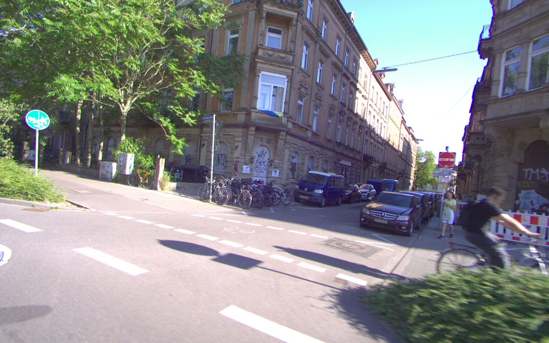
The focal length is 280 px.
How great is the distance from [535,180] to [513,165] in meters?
1.06

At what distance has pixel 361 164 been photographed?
36223mm

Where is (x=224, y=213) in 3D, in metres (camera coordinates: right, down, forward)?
(-1.90, 1.21, 10.39)

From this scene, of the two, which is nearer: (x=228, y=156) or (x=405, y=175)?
(x=228, y=156)

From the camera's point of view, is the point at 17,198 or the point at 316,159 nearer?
the point at 17,198

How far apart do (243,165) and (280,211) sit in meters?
6.80

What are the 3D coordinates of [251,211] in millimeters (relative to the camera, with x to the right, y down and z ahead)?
(-1025, 1285, 11707)

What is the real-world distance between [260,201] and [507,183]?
1118 cm

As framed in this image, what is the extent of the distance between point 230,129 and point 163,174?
6.27 metres

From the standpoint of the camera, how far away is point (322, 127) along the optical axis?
24.7m

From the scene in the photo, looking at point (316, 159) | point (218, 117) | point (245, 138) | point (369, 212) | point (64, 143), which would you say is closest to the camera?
point (369, 212)

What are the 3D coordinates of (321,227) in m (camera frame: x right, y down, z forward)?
(1.55, 1.56, 9.55)

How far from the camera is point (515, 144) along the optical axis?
12549mm

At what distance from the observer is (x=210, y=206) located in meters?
11.3

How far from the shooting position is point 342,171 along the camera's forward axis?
101 ft

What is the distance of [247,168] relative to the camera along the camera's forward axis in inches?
736

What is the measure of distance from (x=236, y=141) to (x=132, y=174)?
675 cm

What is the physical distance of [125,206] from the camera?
940cm

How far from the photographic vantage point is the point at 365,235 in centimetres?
898

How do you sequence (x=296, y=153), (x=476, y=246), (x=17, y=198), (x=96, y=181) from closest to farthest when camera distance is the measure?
(x=476, y=246), (x=17, y=198), (x=96, y=181), (x=296, y=153)

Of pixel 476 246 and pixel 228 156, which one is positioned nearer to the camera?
pixel 476 246

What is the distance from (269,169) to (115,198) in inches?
402

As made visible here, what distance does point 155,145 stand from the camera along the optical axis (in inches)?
944
